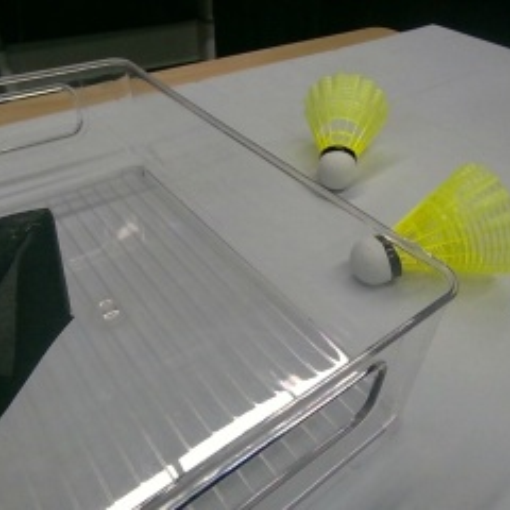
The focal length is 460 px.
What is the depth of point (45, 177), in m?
0.296
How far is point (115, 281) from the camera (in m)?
0.244
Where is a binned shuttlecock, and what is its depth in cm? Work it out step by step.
Position in the image: (345, 103)
Edges: (305, 111), (369, 144)
Span in pixels = √((369 − 305)² + (144 − 111)²) = 72 px
Actual span ≈ 5.2 cm
Distance = focal length × actual span / span in pixels = 460 × 5.2 / 72 = 33.2 cm
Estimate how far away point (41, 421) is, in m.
0.182
